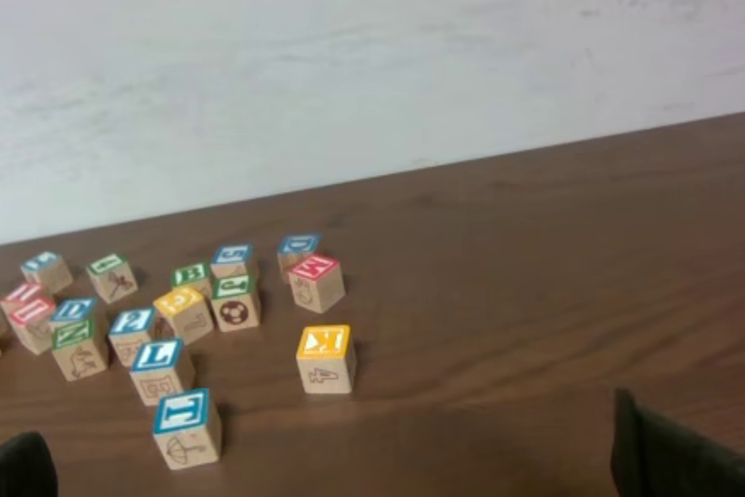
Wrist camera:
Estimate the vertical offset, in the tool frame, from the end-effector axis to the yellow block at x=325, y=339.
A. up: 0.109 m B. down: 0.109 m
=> B.
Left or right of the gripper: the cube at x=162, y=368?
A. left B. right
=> A.
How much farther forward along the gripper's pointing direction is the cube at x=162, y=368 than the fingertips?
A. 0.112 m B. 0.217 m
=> B.
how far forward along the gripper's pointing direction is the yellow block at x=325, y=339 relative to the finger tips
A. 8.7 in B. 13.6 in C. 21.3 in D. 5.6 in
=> A.
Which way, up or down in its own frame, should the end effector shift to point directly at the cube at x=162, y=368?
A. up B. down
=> B.
